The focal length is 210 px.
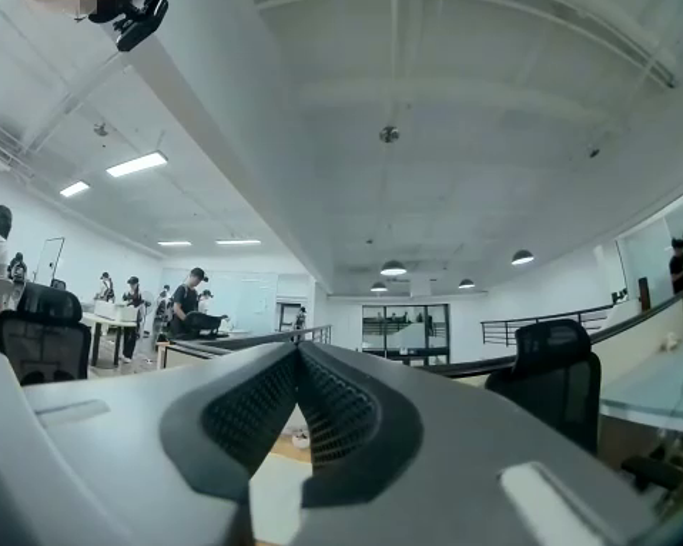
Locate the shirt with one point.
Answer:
[270, 492]

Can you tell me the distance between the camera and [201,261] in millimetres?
5425

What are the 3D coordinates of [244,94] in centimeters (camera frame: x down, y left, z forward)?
(-121.8, 62.6, 107.2)

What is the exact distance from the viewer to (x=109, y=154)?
85.45 inches

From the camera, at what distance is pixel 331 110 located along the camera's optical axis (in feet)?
7.31

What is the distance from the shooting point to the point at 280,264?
5.71m

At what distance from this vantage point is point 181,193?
377.2 cm

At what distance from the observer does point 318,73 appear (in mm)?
1728

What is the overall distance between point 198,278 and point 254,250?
3.18 metres

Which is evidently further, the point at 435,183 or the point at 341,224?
the point at 341,224

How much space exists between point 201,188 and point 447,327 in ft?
26.97

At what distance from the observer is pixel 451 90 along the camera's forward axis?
194.1cm

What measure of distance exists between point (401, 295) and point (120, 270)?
27.792 ft

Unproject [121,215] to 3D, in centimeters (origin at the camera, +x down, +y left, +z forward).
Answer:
(-132.7, 577.5, 379.7)

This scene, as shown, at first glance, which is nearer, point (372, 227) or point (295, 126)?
point (295, 126)

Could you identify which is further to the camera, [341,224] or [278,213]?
[341,224]

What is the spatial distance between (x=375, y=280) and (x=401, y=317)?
151.2 centimetres

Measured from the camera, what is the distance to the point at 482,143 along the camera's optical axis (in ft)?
8.97
